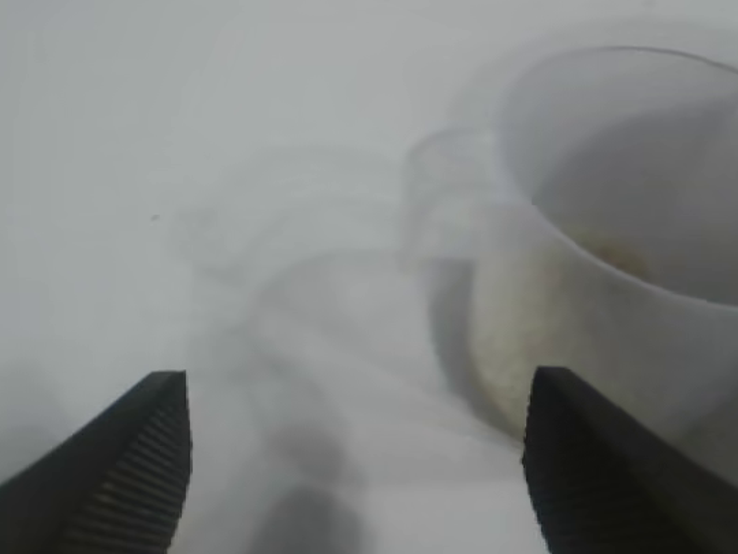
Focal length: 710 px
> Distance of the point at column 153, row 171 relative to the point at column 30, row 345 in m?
0.073 metres.
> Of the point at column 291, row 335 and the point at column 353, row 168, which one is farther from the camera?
The point at column 353, row 168.
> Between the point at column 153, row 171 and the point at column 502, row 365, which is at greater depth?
The point at column 153, row 171.
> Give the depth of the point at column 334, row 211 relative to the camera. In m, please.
0.235 metres.
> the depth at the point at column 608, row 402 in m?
0.107 metres.
